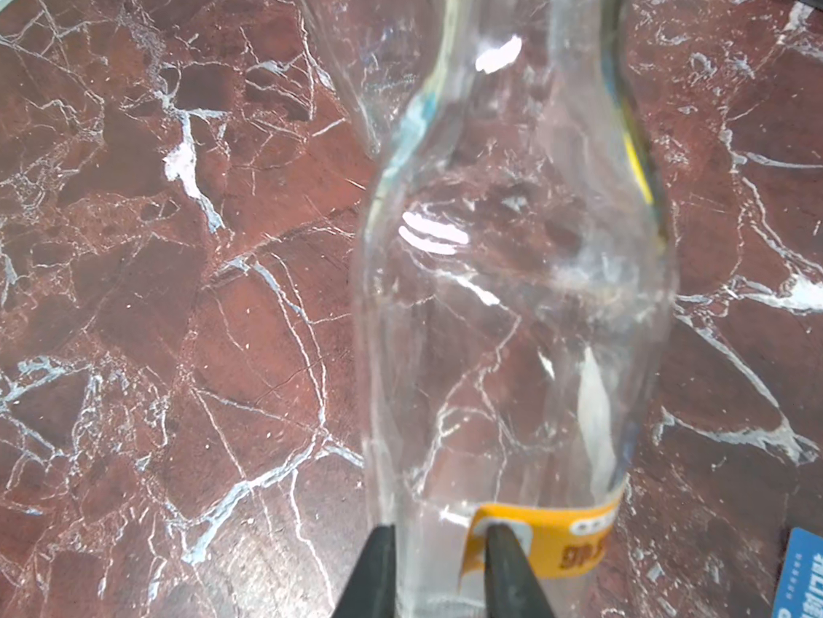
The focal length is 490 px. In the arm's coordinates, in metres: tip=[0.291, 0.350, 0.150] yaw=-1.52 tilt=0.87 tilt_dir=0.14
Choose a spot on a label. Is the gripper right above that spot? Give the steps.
Label: at (814, 563)
Going straight down, the gripper lands at: (469, 519)
Offset right in the picture ≈ 0.139 m
Offset up in the picture ≈ -0.013 m
Picture right, in the arm's axes = (cos(yaw), sin(yaw)) = (cos(-1.52), sin(-1.52)) = (0.051, -0.999)
Picture up, in the arm's axes = (-sin(yaw), cos(yaw)) = (0.999, 0.051)
Move = offset right × picture right + offset up × picture up = 0.139 × (0.051, -0.999) + (-0.013) × (0.999, 0.051) = (-0.006, -0.140) m
Goal = tip + move = (0.291, 0.350) + (-0.006, -0.140) = (0.285, 0.210) m
Length of the move = √((-0.006)² + (-0.140)²) = 0.140 m
Lined up (within 0.02 m)? 0.140 ≥ 0.02, so no
